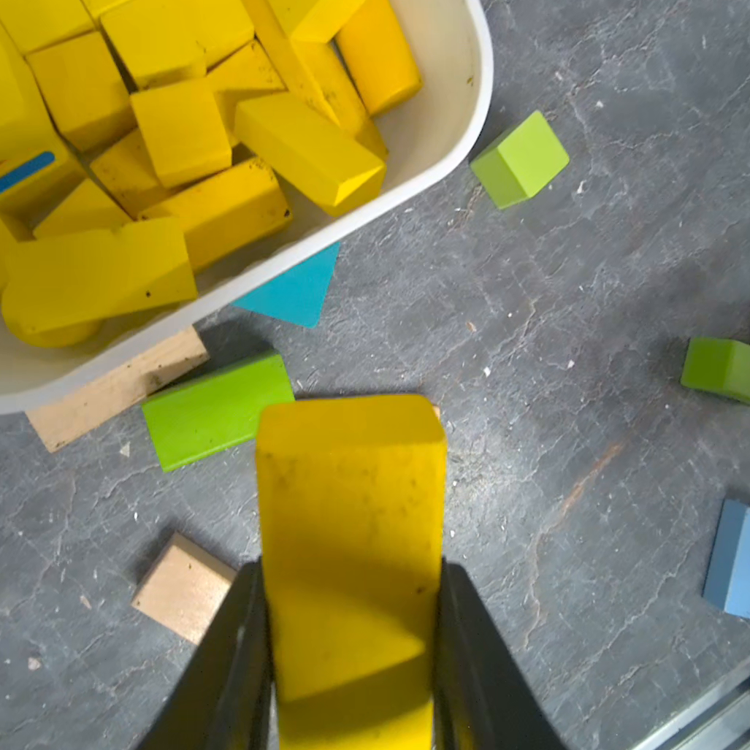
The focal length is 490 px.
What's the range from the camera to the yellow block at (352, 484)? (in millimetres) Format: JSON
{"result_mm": 75}
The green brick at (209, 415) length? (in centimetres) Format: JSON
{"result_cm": 6.0}
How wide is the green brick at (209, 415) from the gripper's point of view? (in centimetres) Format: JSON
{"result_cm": 3.0}
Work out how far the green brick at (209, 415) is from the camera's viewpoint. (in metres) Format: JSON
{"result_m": 0.203}
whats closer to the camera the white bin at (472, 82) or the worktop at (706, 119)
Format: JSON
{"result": "white bin"}
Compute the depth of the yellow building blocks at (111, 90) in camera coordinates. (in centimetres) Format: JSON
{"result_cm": 19.3}
